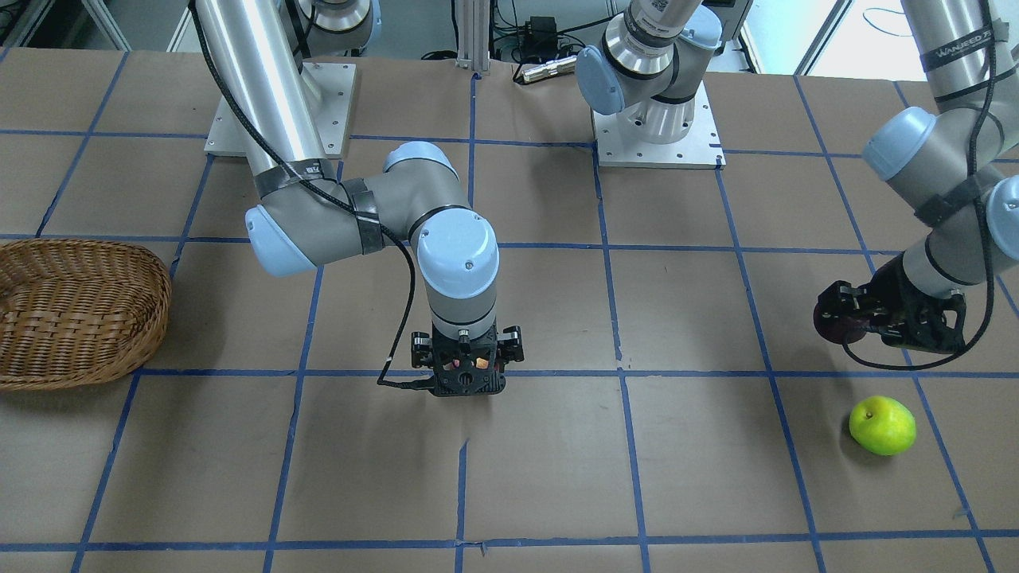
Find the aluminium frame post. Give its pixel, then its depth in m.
(471, 17), 1.090 m
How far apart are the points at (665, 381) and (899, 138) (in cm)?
44.4
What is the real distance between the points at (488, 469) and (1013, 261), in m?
0.644
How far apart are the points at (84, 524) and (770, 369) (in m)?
0.994
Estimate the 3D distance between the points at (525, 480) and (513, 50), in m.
1.887
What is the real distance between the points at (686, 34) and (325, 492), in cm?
89.5
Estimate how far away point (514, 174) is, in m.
1.054
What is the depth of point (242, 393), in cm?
82.2
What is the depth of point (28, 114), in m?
1.072
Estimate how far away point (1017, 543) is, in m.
0.769
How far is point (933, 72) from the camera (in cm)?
64.1
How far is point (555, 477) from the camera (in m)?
0.780
